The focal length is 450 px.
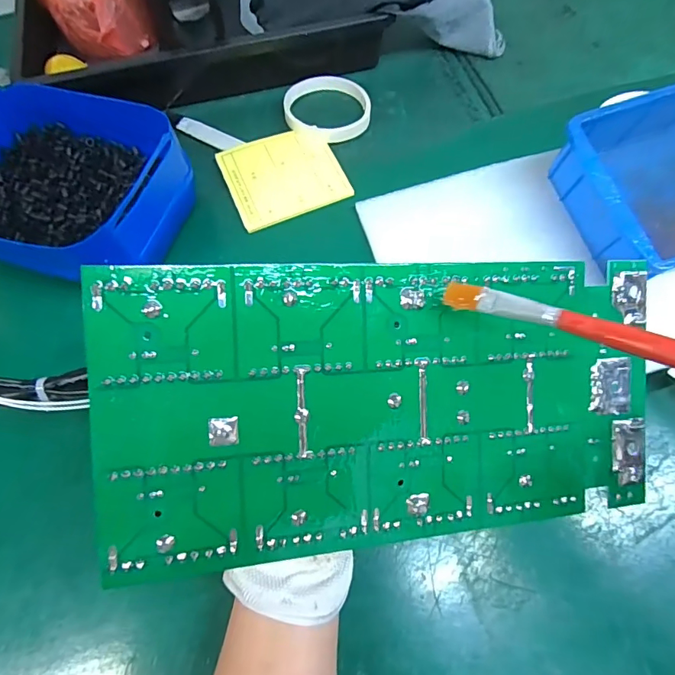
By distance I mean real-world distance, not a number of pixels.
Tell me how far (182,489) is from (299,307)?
0.317ft

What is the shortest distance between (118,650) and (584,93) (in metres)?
0.630

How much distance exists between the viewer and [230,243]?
40.5 cm

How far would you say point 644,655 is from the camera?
279mm

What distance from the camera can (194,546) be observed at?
0.202m

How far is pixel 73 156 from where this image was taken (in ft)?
1.370

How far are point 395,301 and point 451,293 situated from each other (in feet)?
0.088

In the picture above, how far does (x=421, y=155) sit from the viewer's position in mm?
445

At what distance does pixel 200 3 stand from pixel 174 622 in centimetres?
56.5

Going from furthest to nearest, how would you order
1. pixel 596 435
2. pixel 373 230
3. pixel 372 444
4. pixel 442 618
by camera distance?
1. pixel 373 230
2. pixel 442 618
3. pixel 596 435
4. pixel 372 444

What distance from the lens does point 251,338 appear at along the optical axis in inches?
8.06

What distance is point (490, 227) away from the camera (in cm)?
39.6

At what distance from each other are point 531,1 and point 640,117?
11.09 inches

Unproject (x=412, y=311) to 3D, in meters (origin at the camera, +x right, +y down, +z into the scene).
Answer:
(0.037, -0.013, 0.221)

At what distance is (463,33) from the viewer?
0.476 metres

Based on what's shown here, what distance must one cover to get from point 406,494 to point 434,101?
0.417 m

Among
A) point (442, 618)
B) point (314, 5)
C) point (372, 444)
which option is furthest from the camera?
point (314, 5)

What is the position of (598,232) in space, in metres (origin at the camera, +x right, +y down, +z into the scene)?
(0.206, -0.083, 0.356)

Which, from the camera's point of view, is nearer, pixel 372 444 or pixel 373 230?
pixel 372 444

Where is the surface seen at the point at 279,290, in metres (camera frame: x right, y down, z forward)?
(-0.027, -0.022, 0.206)

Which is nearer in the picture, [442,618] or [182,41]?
[442,618]

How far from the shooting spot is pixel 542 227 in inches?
15.29

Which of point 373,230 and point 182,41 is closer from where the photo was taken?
point 373,230
